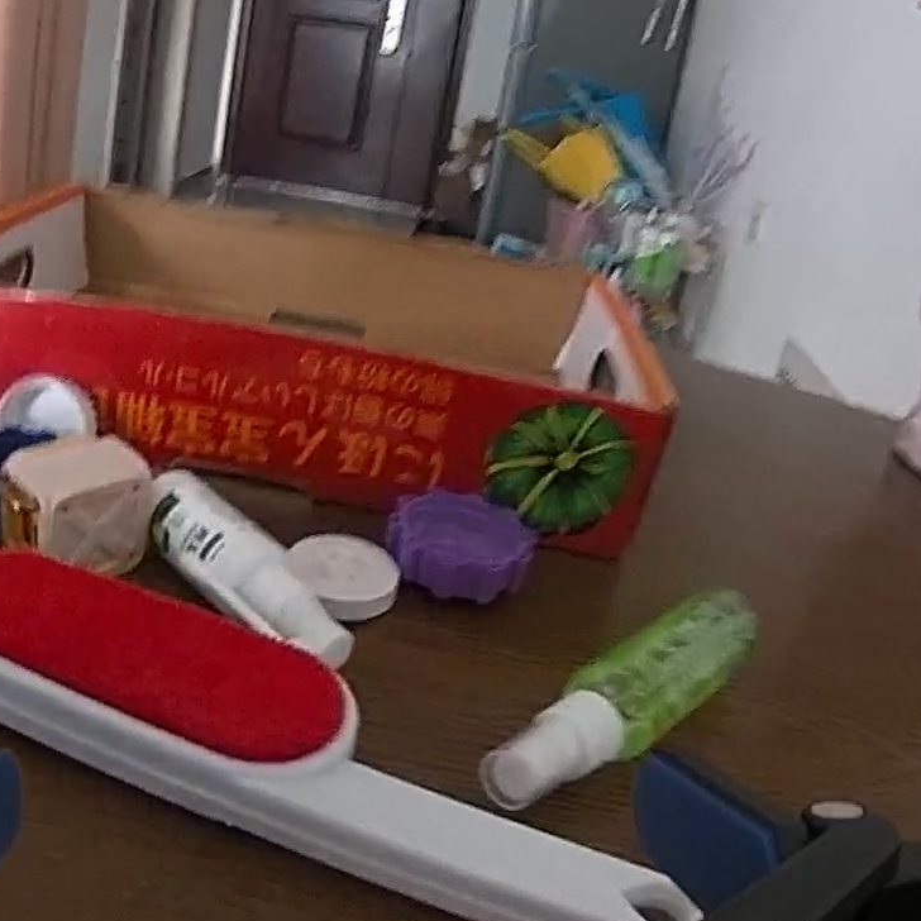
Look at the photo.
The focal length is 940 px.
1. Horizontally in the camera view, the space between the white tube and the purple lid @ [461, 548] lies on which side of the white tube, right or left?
right
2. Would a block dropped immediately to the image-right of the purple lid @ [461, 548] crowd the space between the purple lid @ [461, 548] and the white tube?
no
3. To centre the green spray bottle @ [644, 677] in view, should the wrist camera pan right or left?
right
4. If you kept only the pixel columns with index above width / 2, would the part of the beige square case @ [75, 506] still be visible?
no
